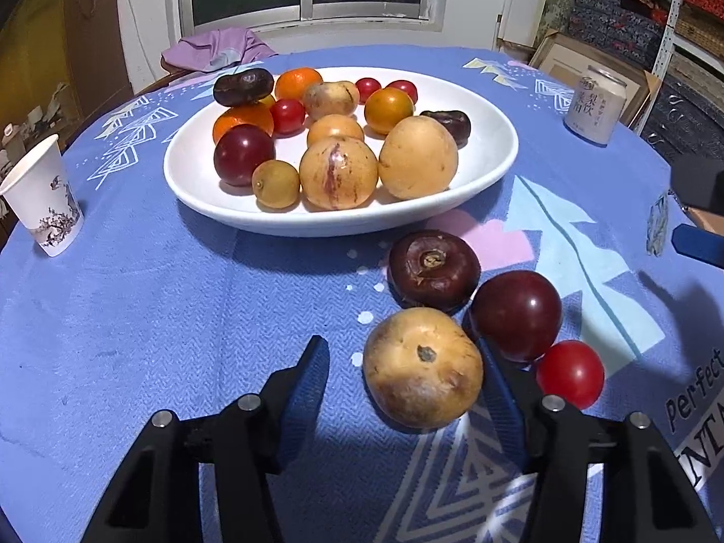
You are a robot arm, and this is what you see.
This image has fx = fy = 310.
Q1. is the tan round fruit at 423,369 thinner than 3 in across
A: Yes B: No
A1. A: Yes

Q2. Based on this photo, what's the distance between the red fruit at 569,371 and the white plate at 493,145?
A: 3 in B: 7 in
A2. B: 7 in

